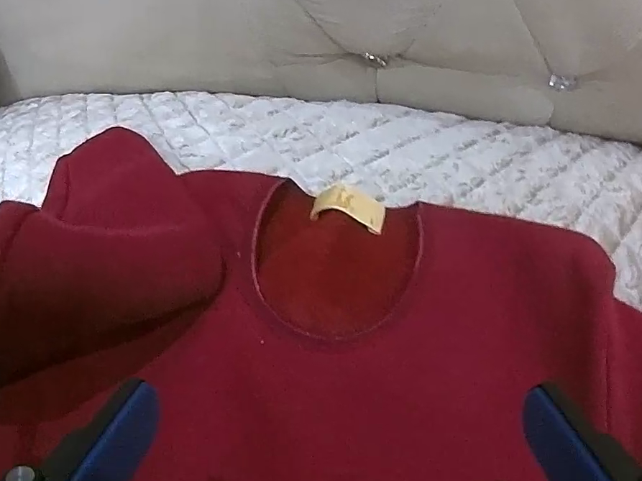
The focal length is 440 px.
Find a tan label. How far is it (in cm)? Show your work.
Position in the image: (343, 198)
Edge pixels: (314, 198), (384, 215)
Size in the image = √((384 − 314)² + (215 − 198)²) = 72 px
Actual size ≈ 4.2 cm
Depth = focal length × actual size ÷ size in the image = 440 × 4.2 ÷ 72 = 25.7 cm
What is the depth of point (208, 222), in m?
0.24
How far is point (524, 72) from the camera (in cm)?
30.4
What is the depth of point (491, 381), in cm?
18.3
